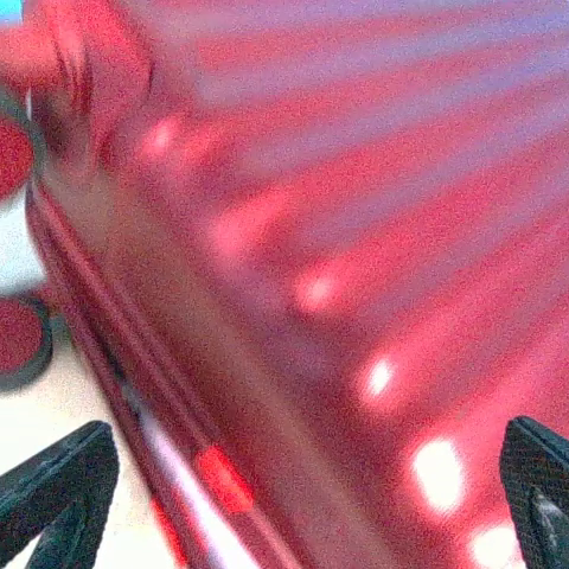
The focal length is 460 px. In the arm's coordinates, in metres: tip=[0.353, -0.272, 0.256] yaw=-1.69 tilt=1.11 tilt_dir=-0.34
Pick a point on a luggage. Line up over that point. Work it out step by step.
Luggage: at (398, 237)
Where the gripper would land: (172, 532)
Error right in the picture ≈ 0.054 m
Error up in the picture ≈ 0.096 m
Picture right, in the arm's axes = (cos(yaw), sin(yaw)) = (cos(-1.69), sin(-1.69)) = (-0.119, -0.993)
Picture up, in the arm's axes = (-sin(yaw), cos(yaw)) = (0.993, -0.119)
Move = error right * picture right + error up * picture up = 0.054 * (-0.119, -0.993) + 0.096 * (0.993, -0.119) = (0.089, -0.065) m
New position = tip + move = (0.353, -0.272) + (0.089, -0.065) = (0.442, -0.337) m
Distance to move = sqrt(0.089^2 + (-0.065)^2) = 0.110 m
Lined up before moving (within 0.02 m)? 0.110 >= 0.02, so no
